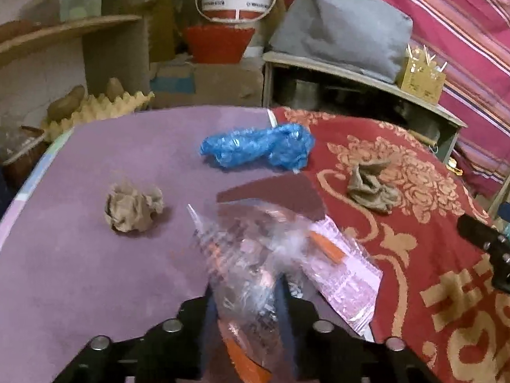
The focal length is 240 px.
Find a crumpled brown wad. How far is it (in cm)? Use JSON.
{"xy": [369, 185], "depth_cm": 22.3}
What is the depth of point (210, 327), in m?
0.09
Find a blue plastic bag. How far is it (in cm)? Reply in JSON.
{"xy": [258, 146], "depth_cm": 24.0}
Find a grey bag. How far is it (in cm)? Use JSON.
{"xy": [340, 27], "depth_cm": 56.6}
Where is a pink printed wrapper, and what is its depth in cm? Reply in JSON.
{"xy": [344, 273], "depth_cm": 15.5}
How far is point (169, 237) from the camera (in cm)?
18.8
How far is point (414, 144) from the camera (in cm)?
38.7
